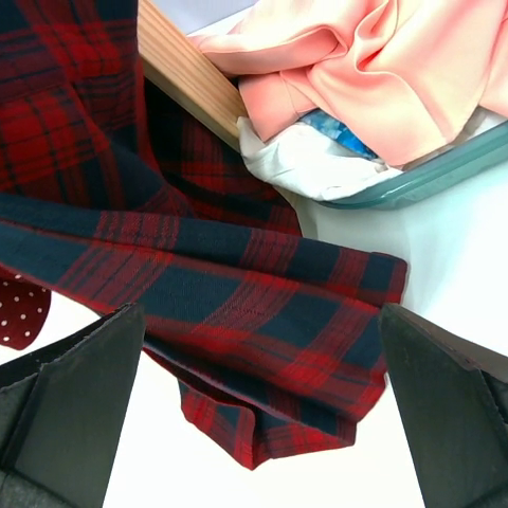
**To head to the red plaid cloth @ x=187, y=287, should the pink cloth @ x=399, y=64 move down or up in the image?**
down

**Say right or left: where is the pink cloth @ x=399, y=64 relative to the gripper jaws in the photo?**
right

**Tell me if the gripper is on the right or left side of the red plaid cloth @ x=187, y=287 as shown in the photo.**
right

